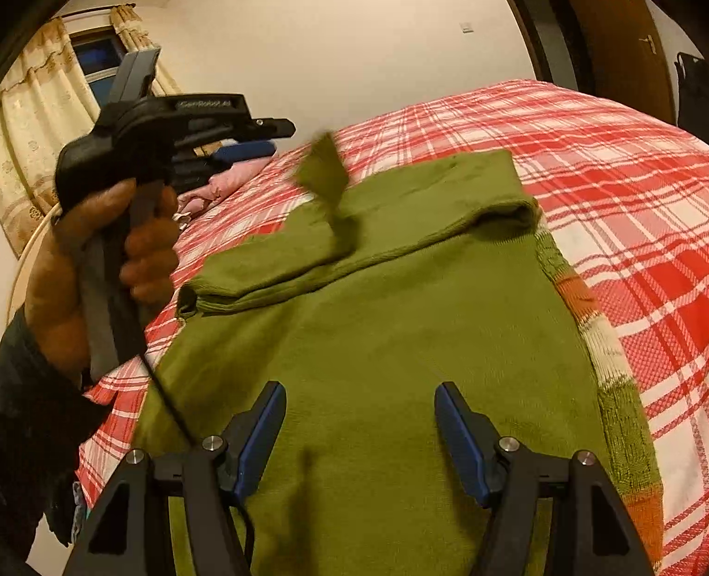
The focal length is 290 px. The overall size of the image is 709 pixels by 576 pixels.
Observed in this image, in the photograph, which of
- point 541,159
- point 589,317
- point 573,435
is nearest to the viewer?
point 573,435

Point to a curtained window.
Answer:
[36, 131]

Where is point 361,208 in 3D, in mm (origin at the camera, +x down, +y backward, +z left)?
(-91, -318, -7)

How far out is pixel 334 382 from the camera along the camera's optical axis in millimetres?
156

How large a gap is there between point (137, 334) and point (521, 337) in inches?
8.04

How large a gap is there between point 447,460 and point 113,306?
0.604 ft

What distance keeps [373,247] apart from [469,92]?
1.204m

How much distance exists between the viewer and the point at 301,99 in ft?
5.363

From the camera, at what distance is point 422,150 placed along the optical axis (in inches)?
16.50

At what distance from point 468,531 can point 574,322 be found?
0.110 m

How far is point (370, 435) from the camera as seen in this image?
4.82 inches

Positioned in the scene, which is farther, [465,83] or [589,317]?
[465,83]

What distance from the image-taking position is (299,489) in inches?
4.54

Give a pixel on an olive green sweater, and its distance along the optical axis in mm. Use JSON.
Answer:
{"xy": [379, 326], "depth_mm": 172}

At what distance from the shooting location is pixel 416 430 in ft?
0.377

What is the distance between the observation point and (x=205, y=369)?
0.735 feet

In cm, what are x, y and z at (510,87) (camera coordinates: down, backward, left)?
(-75.2, -73.6, -56.0)

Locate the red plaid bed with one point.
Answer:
(634, 186)

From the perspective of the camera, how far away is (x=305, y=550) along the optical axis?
3.50 inches

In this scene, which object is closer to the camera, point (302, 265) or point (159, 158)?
point (159, 158)
